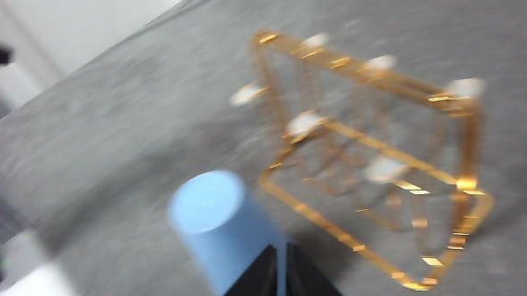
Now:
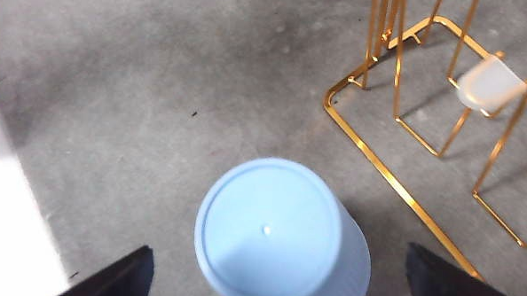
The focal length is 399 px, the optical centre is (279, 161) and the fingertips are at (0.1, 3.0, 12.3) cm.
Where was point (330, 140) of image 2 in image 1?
[265, 203]
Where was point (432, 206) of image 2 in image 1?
[339, 223]
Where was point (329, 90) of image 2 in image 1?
[262, 173]
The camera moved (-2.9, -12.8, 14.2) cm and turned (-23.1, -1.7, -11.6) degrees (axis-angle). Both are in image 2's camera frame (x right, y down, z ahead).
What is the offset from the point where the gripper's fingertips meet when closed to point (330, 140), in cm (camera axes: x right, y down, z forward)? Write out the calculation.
Match in image 1: (265, 203)
Lens distortion: small
Corrected for the turn = (265, 203) rotated by (23.1, 1.7, 11.6) degrees = (285, 37)
Disparity in y = 37 - 140 = -103 px
Pixels from centre = 37 - 161 = -124 px
Depth = (focal length * move down - pixels from centre * move ahead) / disparity = (399 * (-12.8) - (-124) * 14.2) / (-103) = (-5107.2 - (-1760.8)) / (-103) = -3346.4 / (-103) = 32.5 cm
Right of the camera = (x - centre x) * depth / focal length = (330 - 279) * 32.5 / 399 = 4.2 cm
Down from the camera = (y - centre y) * depth / focal length = (140 - 161) * 32.5 / 399 = -1.7 cm
Offset = (right, down, depth) - fingertips = (4.2, -1.7, 32.5) - (0.1, 3.0, 12.3) = (4.1, -4.7, 20.2) cm
Would closing now pinch that exact spot? no
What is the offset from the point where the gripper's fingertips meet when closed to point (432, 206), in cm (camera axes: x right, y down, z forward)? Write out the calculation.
Match in image 1: (339, 223)
Lens distortion: small
Corrected for the turn = (339, 223) rotated by (23.1, 1.7, 11.6) degrees = (355, 73)
Disparity in y = 73 - 206 = -133 px
Pixels from centre = 73 - 161 = -88 px
Depth = (focal length * move down - pixels from centre * move ahead) / disparity = (399 * (-12.8) - (-88) * 14.2) / (-133) = (-5107.2 - (-1249.6)) / (-133) = -3857.6 / (-133) = 29.0 cm
Right of the camera = (x - centre x) * depth / focal length = (432 - 279) * 29.0 / 399 = 11.1 cm
Down from the camera = (y - centre y) * depth / focal length = (206 - 161) * 29.0 / 399 = 3.3 cm
Offset = (right, down, depth) - fingertips = (11.1, 3.3, 29.0) - (0.1, 3.0, 12.3) = (11.0, 0.3, 16.7) cm
Would closing now pinch that exact spot? no
